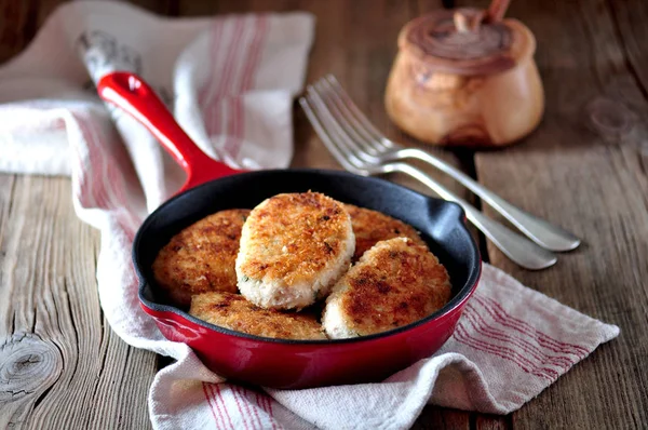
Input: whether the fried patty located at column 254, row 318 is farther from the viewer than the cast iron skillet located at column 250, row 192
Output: No
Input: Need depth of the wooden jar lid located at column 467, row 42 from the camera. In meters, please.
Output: 0.761 meters
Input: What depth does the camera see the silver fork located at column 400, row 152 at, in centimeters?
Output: 76.6 centimeters
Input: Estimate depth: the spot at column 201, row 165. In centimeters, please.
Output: 66.8 centimeters
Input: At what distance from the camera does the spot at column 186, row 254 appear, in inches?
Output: 24.2 inches
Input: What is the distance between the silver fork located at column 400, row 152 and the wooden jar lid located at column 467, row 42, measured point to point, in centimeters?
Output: 7.7 centimeters
